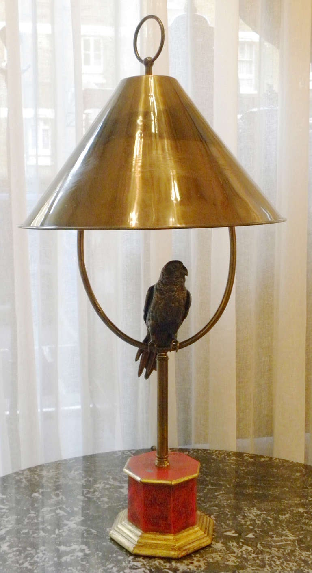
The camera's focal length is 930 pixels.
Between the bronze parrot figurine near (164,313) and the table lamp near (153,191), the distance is 0.29 metres.
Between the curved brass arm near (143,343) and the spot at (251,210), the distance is 0.33 metres.
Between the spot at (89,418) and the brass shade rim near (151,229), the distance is 0.89 metres.
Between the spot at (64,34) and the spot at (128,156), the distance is 0.72 metres.
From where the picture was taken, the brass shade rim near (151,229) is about 1.28 metres away.
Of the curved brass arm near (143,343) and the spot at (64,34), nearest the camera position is the curved brass arm near (143,343).
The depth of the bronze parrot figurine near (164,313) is 1.55 metres.
